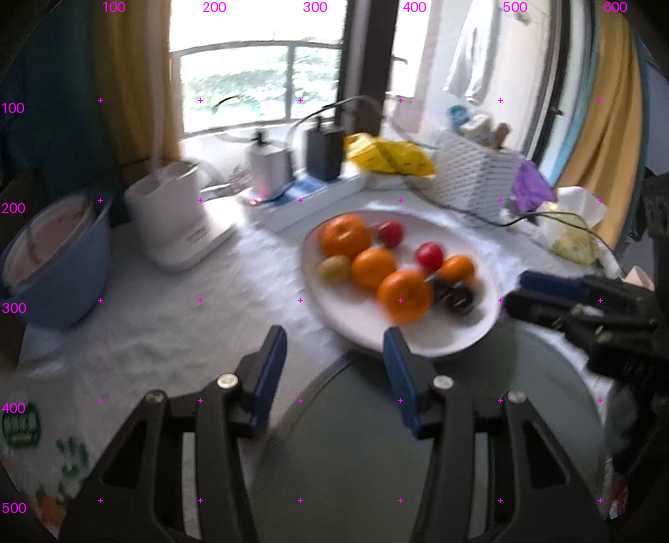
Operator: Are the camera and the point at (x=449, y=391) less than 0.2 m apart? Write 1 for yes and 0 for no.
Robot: 1
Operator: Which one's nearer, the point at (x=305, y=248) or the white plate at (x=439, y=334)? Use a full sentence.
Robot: Depth-wise, of the point at (x=305, y=248) and the white plate at (x=439, y=334), the nearer is the white plate at (x=439, y=334).
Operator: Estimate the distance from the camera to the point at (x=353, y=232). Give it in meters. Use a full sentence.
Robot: The picture puts the point at (x=353, y=232) at a depth of 0.216 m.
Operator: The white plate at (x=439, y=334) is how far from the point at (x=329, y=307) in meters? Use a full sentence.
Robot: The Euclidean distance from the point at (x=329, y=307) to the white plate at (x=439, y=334) measures 0.089 m.
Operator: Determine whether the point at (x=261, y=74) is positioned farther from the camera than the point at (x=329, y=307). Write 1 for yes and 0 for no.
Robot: 1
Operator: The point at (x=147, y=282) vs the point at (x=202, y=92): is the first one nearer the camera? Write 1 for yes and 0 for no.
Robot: 1
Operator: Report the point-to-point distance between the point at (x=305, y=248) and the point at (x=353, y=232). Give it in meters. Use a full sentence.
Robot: distance from the point at (x=305, y=248) to the point at (x=353, y=232) is roughly 0.043 m
